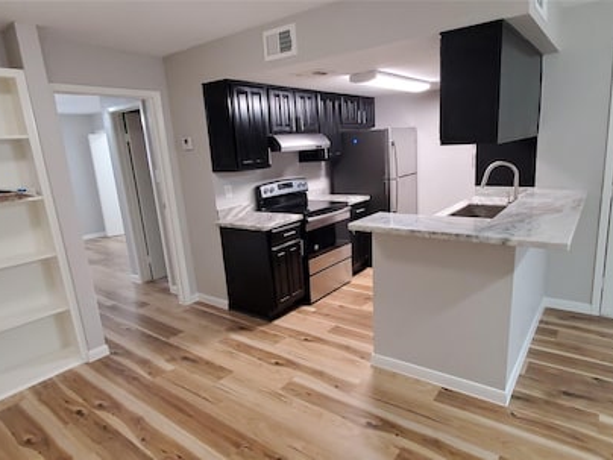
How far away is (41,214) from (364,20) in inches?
102

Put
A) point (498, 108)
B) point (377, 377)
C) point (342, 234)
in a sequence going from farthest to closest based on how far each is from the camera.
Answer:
point (342, 234), point (377, 377), point (498, 108)

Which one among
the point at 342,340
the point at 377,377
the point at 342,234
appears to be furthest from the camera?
the point at 342,234

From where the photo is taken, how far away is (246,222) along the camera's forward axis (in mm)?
3537

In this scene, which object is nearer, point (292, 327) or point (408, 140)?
point (292, 327)

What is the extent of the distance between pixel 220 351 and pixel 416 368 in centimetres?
150

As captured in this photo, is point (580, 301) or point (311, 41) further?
point (580, 301)

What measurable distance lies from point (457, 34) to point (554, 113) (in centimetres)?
151

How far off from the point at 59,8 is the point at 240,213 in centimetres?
206

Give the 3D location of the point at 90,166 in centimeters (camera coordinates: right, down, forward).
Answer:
(-395, -117, 741)

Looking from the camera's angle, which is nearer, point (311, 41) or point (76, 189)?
point (311, 41)

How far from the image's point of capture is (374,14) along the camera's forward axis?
2.39 m

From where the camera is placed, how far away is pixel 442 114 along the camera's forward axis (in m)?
2.28

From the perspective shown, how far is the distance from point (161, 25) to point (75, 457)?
2.71 m

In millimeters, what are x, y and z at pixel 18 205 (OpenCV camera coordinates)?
(-2025, -171, 2871)

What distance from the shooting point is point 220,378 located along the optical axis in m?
2.74

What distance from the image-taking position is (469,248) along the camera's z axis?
2188mm

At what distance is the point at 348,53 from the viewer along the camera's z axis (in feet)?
8.50

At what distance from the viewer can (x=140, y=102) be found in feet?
12.4

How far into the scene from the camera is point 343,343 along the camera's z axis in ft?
10.0

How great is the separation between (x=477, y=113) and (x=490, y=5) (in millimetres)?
540

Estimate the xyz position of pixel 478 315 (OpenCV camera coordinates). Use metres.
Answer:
(1.00, 0.49, 2.24)

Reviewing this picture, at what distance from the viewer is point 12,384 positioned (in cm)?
278
